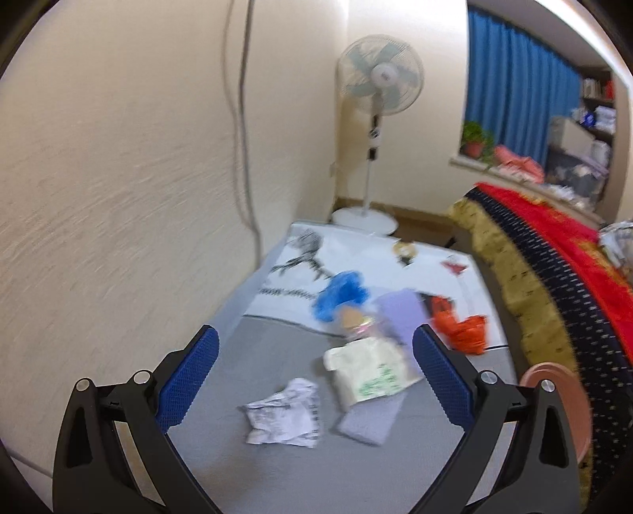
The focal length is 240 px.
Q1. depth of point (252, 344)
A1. ~33.5 cm

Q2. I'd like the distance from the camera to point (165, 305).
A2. ~20.2 cm

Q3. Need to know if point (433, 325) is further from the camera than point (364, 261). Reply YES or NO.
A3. NO

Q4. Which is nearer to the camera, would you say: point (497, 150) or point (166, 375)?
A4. Point (166, 375)

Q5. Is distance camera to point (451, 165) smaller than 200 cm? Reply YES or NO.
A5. YES

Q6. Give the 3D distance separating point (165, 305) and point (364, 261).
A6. ~42.0 cm

